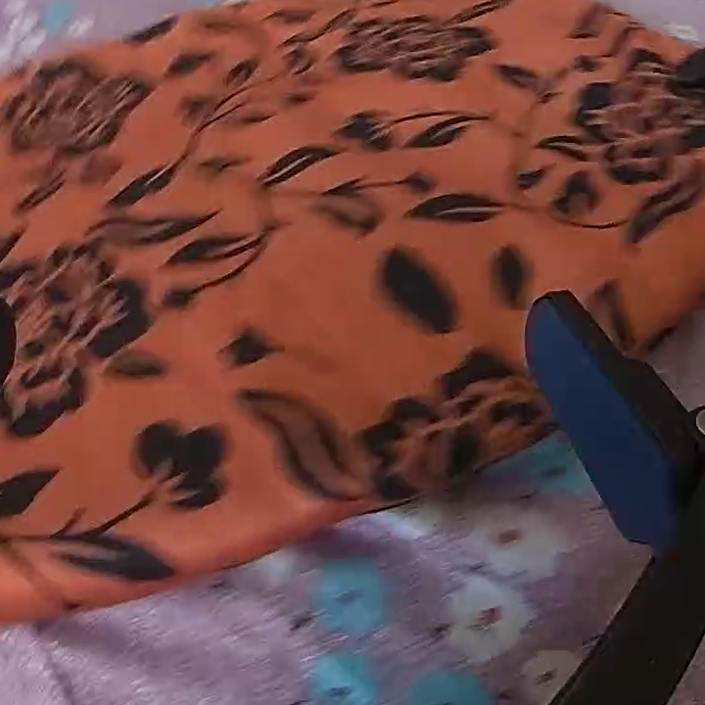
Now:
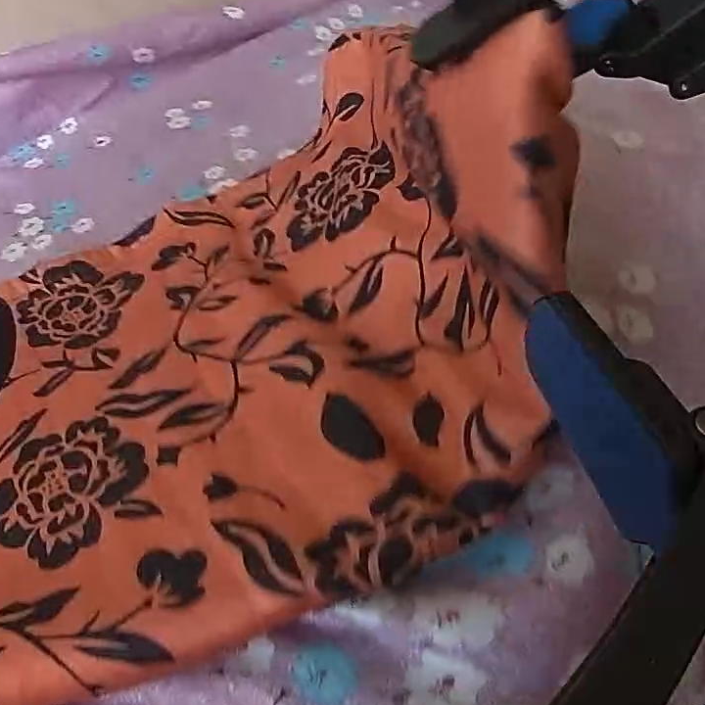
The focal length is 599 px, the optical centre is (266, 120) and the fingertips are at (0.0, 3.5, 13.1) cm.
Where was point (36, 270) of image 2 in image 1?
[25, 71]
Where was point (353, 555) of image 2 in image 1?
[412, 449]
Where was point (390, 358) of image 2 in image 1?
[462, 202]
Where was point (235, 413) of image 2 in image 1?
[265, 252]
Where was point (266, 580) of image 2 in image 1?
[302, 476]
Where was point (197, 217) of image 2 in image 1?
[219, 27]
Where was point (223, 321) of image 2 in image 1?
[251, 141]
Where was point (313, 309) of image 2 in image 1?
[362, 134]
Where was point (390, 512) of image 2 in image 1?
[461, 397]
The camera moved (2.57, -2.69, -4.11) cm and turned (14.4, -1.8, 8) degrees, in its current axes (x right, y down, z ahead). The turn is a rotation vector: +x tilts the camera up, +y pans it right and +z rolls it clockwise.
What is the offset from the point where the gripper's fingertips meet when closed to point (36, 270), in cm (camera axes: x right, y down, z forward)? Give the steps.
In image 1: (25, 71)
Lens distortion: too large to triangulate
Depth: about 33.5 cm
Right of the camera: about -13.9 cm
Down from the camera: about 9.1 cm
From the fingertips = (right, down, depth) - fingertips = (-13.9, 9.1, 33.5) - (0.0, 3.5, 13.1) = (-13.9, 5.6, 20.4) cm
Would closing now pinch that exact spot? no
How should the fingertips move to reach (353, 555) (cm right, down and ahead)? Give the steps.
In image 1: (412, 449)
Lens distortion: significant, but it mostly cancels in the depth
Corrected for the turn = (412, 449) rotated by (-14.4, 1.8, -8) degrees = (529, 654)
Shift in x = 529 - 353 = 176 px
Pixels from centre = 529 - 266 = 263 px
Depth = (focal length * move right - pixels from centre * move ahead) / shift = (599 * 2.57 - 263 * (-4.11)) / 176 = (1539.43 - (-1080.93)) / 176 = 2620.36 / 176 = 14.9 cm
Right of the camera: about 2.7 cm
Down from the camera: about 13.5 cm
From the fingertips = (right, down, depth) - fingertips = (2.7, 13.5, 14.9) - (0.0, 3.5, 13.1) = (2.7, 10.0, 1.8) cm
Would closing now pinch that exact spot? no
